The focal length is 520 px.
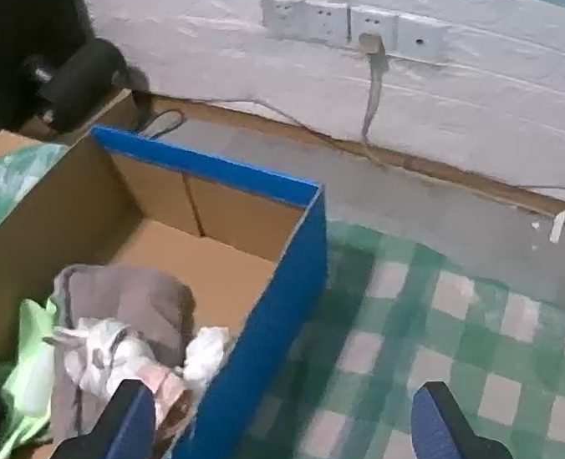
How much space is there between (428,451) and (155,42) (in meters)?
1.161

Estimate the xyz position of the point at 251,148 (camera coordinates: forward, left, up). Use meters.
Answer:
(1.121, 0.067, 0.177)

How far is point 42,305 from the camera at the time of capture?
43.1 cm

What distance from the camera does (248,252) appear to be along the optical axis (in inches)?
18.32

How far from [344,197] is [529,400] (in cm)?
69.3

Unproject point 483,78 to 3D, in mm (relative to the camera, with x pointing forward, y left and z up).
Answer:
(813, -343, 263)

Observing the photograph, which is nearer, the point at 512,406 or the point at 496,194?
the point at 512,406

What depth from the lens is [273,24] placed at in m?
0.936

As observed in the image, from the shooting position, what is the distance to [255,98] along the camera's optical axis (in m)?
1.107

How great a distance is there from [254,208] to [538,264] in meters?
0.671

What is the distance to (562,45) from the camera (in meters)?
0.690

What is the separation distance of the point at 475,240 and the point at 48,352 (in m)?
0.765

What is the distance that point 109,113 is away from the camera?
43.97 inches

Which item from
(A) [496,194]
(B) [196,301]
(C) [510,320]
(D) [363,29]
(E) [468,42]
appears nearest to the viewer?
(C) [510,320]

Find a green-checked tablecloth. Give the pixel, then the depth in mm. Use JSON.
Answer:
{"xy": [556, 431], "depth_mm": 331}

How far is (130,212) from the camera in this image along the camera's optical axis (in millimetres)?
509

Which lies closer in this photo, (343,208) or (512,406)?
(512,406)

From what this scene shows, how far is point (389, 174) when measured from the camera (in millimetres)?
1029
